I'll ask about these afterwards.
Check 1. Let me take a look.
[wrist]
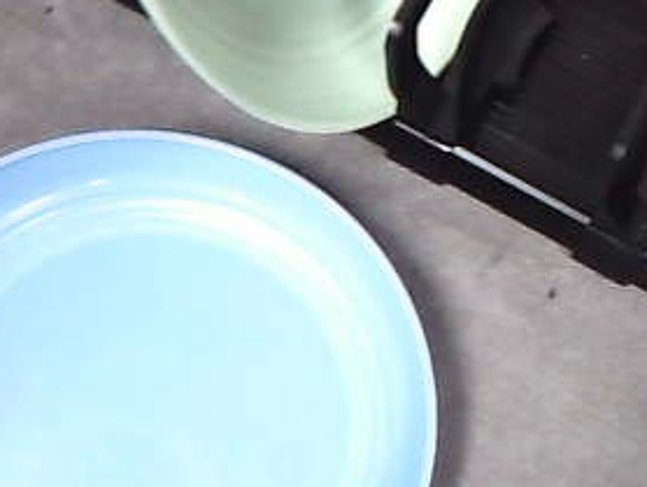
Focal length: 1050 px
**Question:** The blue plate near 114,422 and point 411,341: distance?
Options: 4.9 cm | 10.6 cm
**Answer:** 10.6 cm

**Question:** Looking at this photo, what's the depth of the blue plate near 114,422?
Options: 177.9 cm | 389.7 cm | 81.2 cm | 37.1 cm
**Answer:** 37.1 cm

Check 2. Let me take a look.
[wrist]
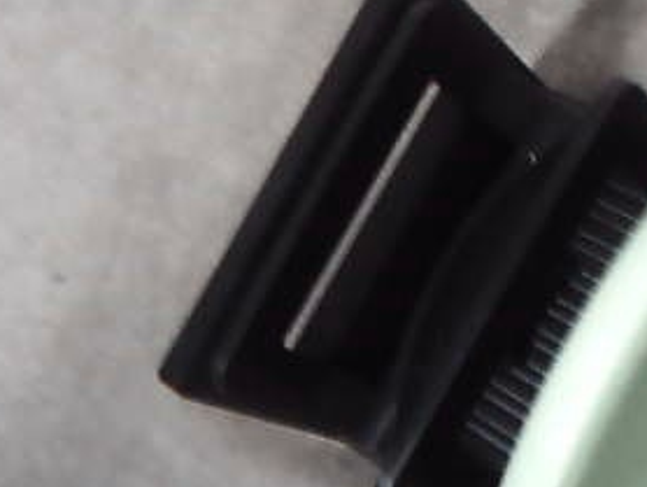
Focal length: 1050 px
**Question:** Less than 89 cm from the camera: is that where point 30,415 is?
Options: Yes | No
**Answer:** Yes

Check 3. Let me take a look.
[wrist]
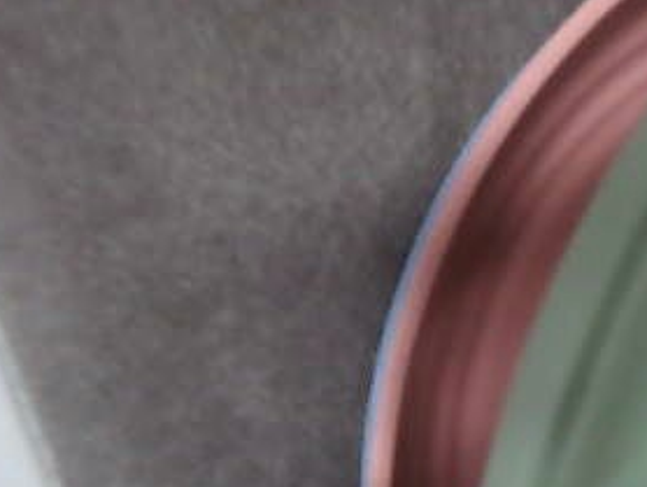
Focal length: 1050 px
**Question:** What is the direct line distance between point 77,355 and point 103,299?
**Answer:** 1.0 cm

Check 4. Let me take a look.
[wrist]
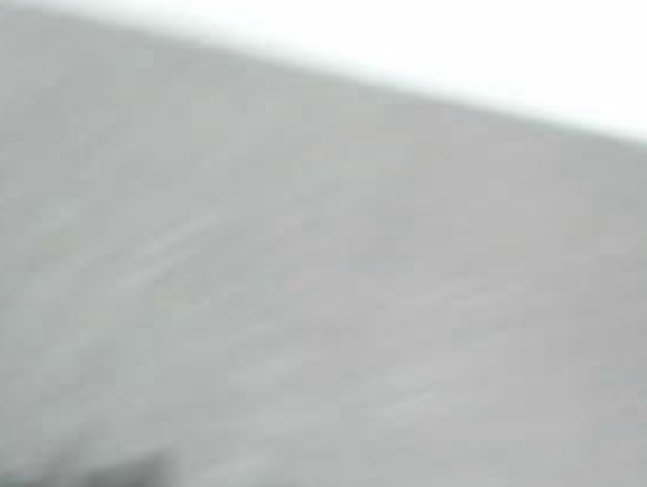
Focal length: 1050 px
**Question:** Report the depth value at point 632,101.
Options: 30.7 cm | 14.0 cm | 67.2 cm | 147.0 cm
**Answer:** 67.2 cm

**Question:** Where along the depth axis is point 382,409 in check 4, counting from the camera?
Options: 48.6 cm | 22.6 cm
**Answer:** 48.6 cm

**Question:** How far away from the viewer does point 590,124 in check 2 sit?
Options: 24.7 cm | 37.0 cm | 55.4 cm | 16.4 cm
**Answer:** 24.7 cm

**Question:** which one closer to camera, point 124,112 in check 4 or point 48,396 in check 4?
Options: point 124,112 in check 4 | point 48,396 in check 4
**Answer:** point 48,396 in check 4

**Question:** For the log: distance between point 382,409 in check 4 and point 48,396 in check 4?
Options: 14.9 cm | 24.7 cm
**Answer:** 14.9 cm

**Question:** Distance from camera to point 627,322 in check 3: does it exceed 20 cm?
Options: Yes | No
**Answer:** No

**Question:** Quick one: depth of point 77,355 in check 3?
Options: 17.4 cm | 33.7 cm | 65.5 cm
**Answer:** 17.4 cm

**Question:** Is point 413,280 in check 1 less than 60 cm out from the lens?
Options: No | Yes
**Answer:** Yes

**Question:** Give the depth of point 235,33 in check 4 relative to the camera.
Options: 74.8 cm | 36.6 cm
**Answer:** 74.8 cm

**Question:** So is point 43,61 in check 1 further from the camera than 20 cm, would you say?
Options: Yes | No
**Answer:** Yes

